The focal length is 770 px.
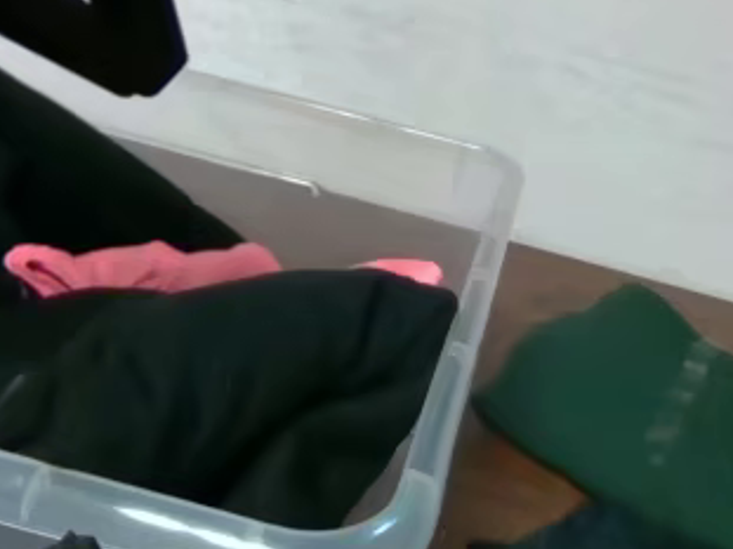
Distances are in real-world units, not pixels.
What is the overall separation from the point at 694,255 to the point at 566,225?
0.337 ft

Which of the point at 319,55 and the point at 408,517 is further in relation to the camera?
the point at 319,55

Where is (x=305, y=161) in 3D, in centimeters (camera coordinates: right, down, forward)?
(-2.8, -5.5, 38.9)

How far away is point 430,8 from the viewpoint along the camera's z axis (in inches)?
21.80

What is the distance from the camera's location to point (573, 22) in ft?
1.735

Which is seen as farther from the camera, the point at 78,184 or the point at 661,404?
the point at 78,184

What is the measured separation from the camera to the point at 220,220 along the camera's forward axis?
0.408m

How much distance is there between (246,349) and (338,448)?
40 mm

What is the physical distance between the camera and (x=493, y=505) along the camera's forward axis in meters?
0.341

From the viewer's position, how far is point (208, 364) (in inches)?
8.86

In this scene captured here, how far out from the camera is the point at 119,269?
34.9 cm

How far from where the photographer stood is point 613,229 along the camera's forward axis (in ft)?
1.906

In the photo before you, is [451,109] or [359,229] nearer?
[359,229]

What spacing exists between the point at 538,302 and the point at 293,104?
233mm

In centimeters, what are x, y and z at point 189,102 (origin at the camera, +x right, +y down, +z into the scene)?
(-8.4, -8.3, 39.8)

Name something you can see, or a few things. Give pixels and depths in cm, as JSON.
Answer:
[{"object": "folded green garment", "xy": [682, 434], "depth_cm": 33.4}]

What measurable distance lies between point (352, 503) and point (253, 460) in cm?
3.1

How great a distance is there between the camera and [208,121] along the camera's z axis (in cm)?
39.8
